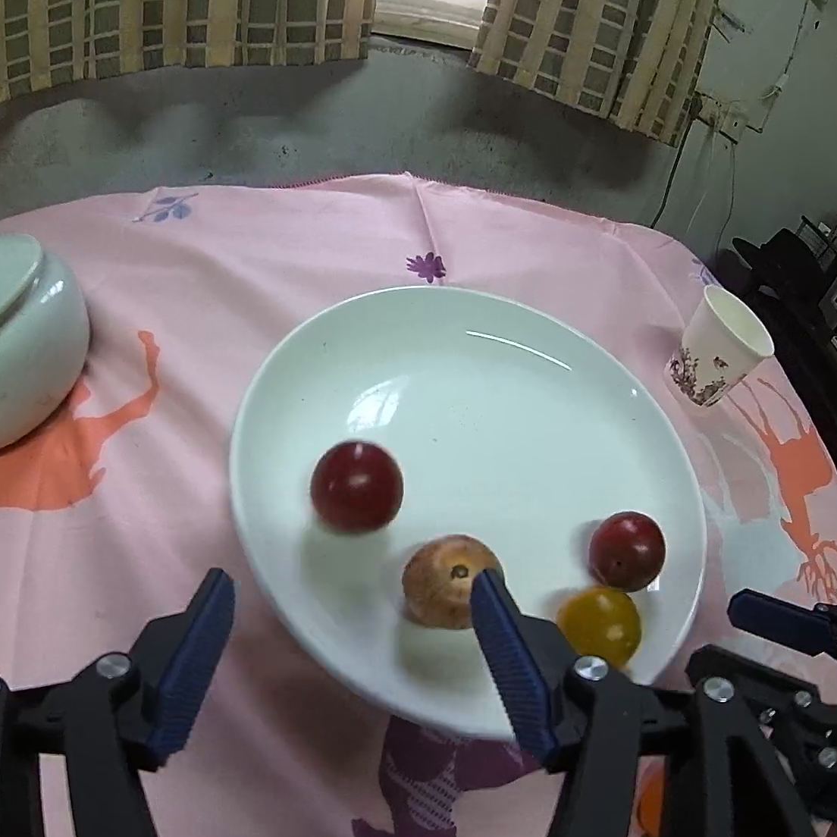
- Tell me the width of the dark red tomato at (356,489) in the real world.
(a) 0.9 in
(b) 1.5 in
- (b) 1.5 in
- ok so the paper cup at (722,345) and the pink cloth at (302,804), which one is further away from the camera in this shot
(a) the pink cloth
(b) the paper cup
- (b) the paper cup
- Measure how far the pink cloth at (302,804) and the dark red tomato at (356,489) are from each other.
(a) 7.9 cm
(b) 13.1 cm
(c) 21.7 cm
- (b) 13.1 cm
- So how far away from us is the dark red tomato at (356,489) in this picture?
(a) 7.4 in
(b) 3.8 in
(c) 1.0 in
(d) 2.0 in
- (a) 7.4 in
